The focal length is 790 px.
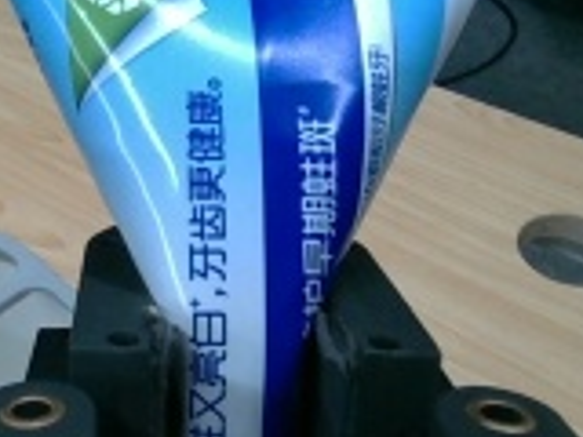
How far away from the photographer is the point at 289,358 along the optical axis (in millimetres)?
86

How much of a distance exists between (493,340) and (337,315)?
0.303m

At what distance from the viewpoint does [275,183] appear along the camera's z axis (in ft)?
0.275

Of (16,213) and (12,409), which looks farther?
(16,213)

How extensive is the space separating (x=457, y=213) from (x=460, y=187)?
2.0cm

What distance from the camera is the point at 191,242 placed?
84 millimetres

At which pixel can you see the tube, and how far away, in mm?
(242, 154), 83 mm

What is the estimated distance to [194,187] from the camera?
0.083 metres

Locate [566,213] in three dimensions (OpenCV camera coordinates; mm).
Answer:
(137, -2, 433)

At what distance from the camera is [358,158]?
0.087 metres

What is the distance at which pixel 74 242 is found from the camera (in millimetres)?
410

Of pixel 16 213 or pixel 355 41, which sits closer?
pixel 355 41

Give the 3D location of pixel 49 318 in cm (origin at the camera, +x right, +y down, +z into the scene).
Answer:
(-7.8, 3.2, 24.5)

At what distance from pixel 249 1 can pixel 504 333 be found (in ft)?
1.044

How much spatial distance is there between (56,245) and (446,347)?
0.660ft

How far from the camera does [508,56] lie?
167.1 cm

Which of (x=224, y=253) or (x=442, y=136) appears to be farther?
(x=442, y=136)

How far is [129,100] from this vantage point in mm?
82
